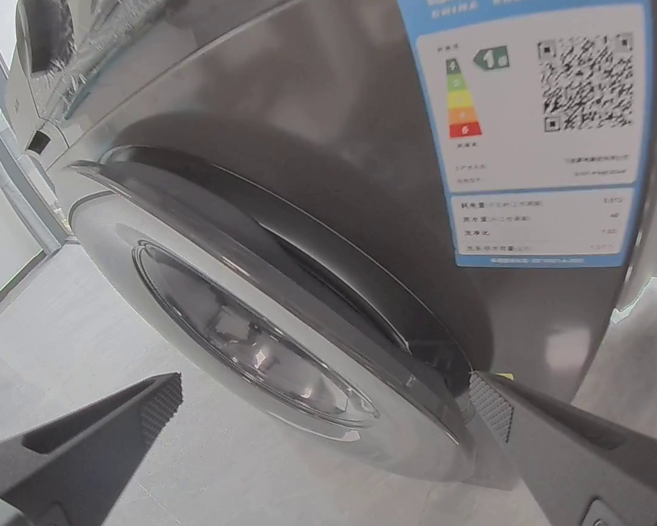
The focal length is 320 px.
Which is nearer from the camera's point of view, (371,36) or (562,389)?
(371,36)

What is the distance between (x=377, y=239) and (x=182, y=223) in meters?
0.082

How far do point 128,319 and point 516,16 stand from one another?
5.458 ft

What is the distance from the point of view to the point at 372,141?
0.334ft

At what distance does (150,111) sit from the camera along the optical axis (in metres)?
0.137

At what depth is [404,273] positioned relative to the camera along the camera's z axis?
14.4cm

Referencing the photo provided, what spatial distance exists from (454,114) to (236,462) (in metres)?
0.854

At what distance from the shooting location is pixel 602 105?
2.41 inches

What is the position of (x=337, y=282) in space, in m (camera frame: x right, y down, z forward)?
(0.004, 0.008, 0.137)

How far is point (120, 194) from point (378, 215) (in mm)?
116

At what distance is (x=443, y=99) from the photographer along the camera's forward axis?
8.1 centimetres

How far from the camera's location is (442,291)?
0.468 ft

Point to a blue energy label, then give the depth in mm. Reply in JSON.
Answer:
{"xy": [533, 102], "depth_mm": 70}

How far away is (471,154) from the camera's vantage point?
0.090 metres

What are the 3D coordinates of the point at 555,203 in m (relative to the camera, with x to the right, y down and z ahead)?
(0.074, -0.017, 0.088)

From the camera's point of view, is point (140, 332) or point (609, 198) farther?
point (140, 332)

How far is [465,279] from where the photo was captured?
13.1 cm

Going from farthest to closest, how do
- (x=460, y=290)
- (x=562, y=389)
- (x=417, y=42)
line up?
(x=562, y=389) → (x=460, y=290) → (x=417, y=42)
